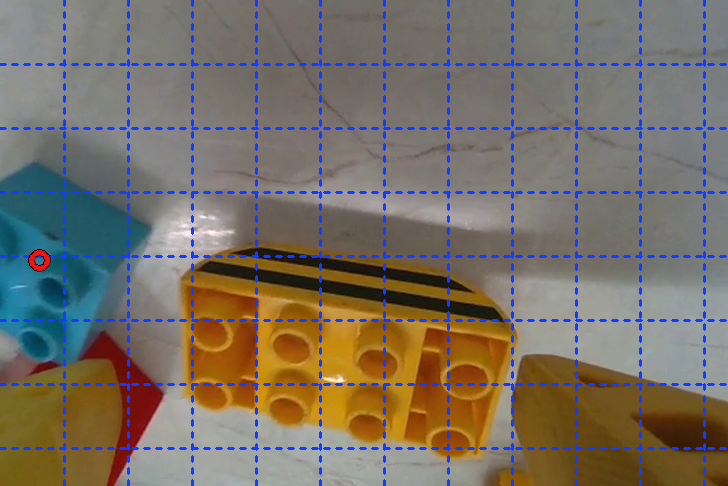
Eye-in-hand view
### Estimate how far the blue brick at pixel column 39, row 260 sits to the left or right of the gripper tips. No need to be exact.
Left 6 cm.

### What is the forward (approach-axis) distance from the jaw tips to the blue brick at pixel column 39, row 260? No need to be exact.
2 cm.

